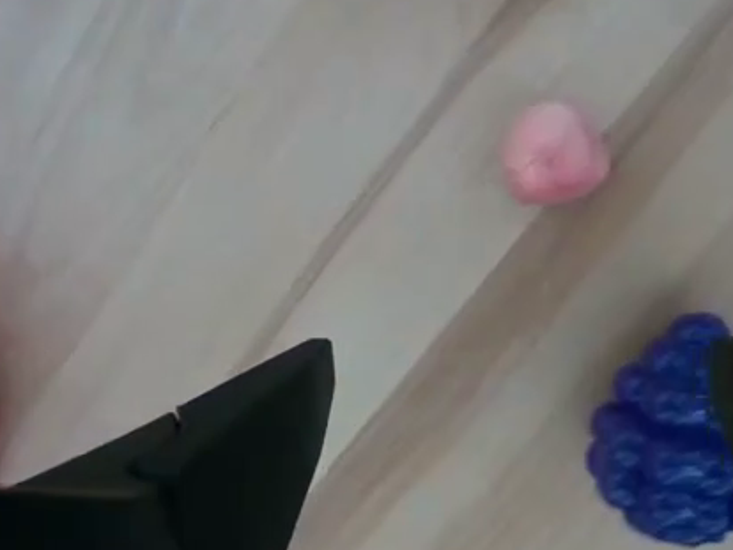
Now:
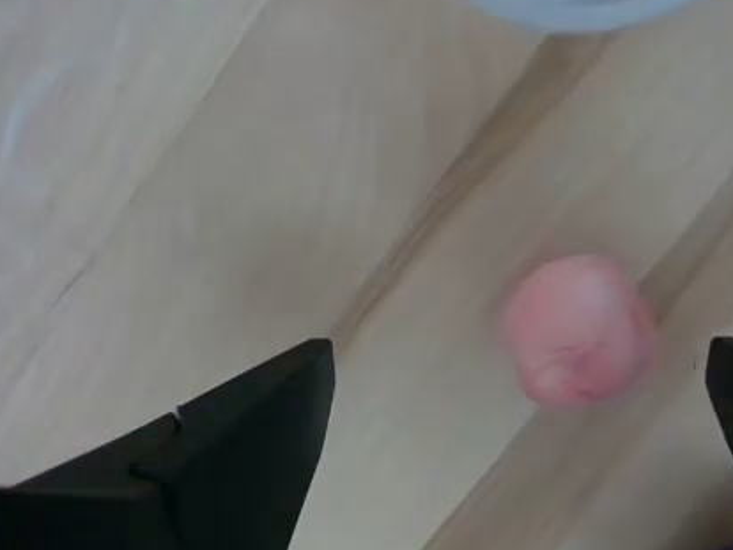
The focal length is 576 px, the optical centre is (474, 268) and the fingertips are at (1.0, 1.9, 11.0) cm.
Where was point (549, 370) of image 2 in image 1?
[530, 168]
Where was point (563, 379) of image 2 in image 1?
[540, 173]
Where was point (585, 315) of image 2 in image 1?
[554, 128]
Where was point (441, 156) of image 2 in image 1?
[464, 37]
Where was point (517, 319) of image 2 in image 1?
[511, 141]
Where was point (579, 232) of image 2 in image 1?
[566, 85]
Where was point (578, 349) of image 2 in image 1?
[547, 152]
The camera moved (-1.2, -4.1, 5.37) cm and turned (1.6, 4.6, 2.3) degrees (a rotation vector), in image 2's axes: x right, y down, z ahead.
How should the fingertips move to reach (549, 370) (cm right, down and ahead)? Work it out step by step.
Same point in image 1: (530, 168)
Lens distortion: small
Corrected for the turn = (530, 168) rotated by (-1.6, -4.6, -2.3) degrees = (480, 184)
Parallax in y = 184 - 370 = -186 px
Pixels from centre = 184 - 268 = -84 px
Depth = (focal length * move down - pixels from centre * move ahead) / parallax = (576 * (-4.1) - (-84) * 5.37) / (-186) = (-2361.6 - (-451.08)) / (-186) = -1910.52 / (-186) = 10.3 cm
Right of the camera = (x - centre x) * depth / focal length = (549 - 474) * 10.3 / 576 = 1.3 cm
Down from the camera = (y - centre y) * depth / focal length = (370 - 268) * 10.3 / 576 = 1.8 cm
From the fingertips = (right, down, depth) - fingertips = (1.3, 1.8, 10.3) - (1.0, 1.9, 11.0) = (0.3, -0.1, -0.7) cm
Would closing now pinch that exact spot? yes
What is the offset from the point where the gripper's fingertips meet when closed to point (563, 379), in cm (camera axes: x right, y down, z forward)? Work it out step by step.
Same point in image 1: (540, 173)
Lens distortion: small
Corrected for the turn = (540, 173) rotated by (-1.6, -4.6, -2.3) degrees = (490, 188)
Parallax in y = 188 - 379 = -191 px
Pixels from centre = 188 - 268 = -80 px
Depth = (focal length * move down - pixels from centre * move ahead) / parallax = (576 * (-4.1) - (-80) * 5.37) / (-191) = (-2361.6 - (-429.6)) / (-191) = -1932 / (-191) = 10.1 cm
Right of the camera = (x - centre x) * depth / focal length = (563 - 474) * 10.1 / 576 = 1.6 cm
Down from the camera = (y - centre y) * depth / focal length = (379 - 268) * 10.1 / 576 = 1.9 cm
From the fingertips = (right, down, depth) - fingertips = (1.6, 1.9, 10.1) - (1.0, 1.9, 11.0) = (0.6, 0.0, -0.9) cm
Would closing now pinch that exact spot? yes
